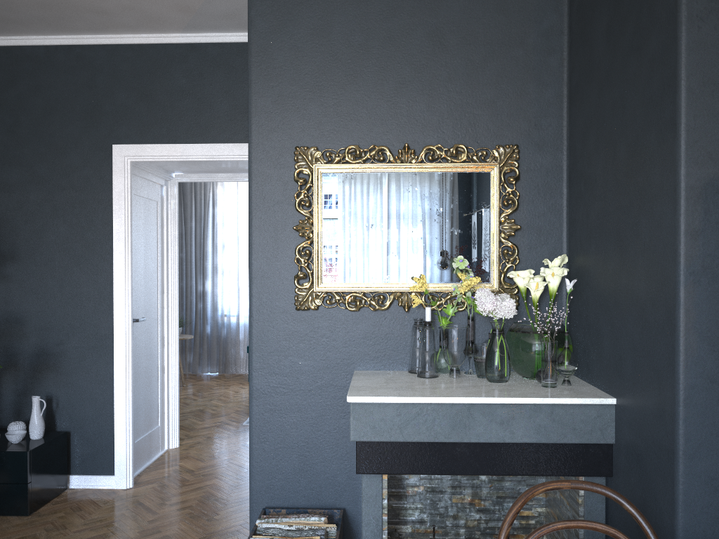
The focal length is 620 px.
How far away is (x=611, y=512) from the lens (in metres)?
2.34

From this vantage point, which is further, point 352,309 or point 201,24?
point 201,24

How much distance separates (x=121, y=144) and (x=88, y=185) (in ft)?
1.15

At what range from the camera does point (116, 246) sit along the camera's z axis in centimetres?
410

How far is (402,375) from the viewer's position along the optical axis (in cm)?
282

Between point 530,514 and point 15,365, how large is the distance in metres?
3.40

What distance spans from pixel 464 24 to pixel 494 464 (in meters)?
1.97

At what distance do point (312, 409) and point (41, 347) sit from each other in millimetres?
2263

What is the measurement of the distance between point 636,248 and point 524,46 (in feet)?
4.16

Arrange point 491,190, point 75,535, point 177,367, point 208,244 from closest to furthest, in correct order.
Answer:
point 491,190
point 75,535
point 177,367
point 208,244

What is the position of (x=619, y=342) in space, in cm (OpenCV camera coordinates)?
(95, 23, 226)

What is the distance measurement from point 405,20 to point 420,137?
553 millimetres

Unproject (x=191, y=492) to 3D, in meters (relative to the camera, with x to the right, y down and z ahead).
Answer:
(-1.10, 1.39, 4.06)

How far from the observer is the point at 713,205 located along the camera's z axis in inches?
70.9

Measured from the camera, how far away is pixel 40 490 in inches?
149

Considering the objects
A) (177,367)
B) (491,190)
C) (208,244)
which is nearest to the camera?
(491,190)

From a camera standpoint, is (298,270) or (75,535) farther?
(75,535)

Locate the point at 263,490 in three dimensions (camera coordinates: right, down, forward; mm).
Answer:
(-458, 1011, 2974)

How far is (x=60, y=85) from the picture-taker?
4.14 meters

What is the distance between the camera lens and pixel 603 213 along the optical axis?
7.97 ft

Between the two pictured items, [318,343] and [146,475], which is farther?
[146,475]

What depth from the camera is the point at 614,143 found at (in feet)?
7.58

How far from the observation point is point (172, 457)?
190 inches
